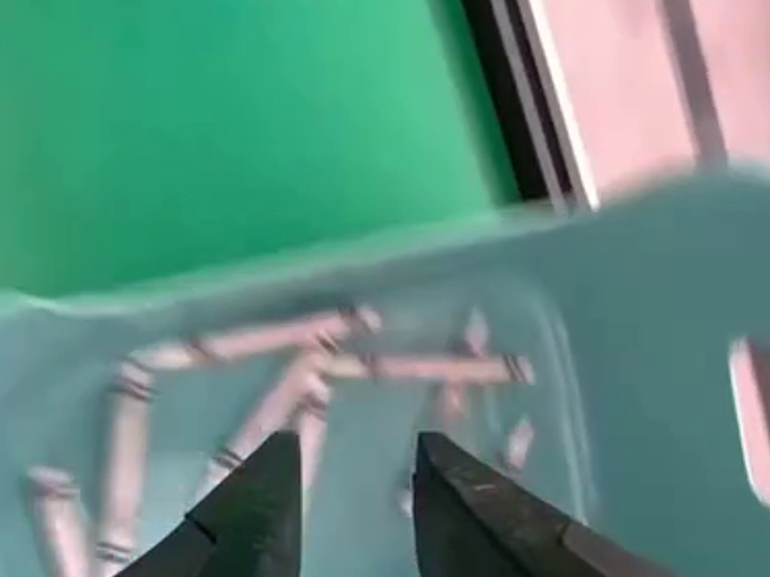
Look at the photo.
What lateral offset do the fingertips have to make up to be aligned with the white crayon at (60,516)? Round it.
Left 4 inches
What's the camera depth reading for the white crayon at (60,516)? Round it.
Approximately 10 inches
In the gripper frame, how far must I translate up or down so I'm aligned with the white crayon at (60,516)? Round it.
Down 3 inches
